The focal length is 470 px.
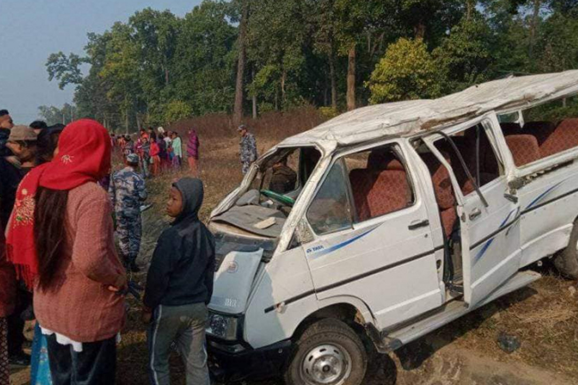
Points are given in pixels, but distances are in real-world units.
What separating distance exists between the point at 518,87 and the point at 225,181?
28.2 ft

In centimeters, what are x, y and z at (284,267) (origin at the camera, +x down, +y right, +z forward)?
(55, -3, 349)

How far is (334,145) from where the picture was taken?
386 centimetres

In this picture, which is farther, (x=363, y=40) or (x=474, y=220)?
(x=363, y=40)

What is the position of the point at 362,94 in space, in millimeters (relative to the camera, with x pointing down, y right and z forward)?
(-7437, 5562, 36094)

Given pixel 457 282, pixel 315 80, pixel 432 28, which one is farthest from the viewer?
pixel 315 80

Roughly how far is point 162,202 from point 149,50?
55614 mm

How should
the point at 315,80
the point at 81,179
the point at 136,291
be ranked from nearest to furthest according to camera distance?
the point at 81,179 < the point at 136,291 < the point at 315,80

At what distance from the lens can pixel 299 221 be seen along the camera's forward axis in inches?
144

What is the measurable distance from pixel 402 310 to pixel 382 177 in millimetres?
1222

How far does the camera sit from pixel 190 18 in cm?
5219

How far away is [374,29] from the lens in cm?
2492

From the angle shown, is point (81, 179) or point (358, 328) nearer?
point (81, 179)

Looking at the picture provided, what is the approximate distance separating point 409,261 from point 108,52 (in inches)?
3304

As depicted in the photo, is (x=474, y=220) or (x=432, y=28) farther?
(x=432, y=28)

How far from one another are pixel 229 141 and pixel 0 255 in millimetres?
26528

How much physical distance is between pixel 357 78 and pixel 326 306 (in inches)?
1325

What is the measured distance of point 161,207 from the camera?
1156 centimetres

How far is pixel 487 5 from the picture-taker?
35125 millimetres

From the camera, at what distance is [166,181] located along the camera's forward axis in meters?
14.6

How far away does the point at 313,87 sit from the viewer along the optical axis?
41844 millimetres

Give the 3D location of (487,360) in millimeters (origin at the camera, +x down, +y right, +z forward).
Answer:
(1558, 1841, 4402)

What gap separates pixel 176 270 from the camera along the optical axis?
3029 millimetres
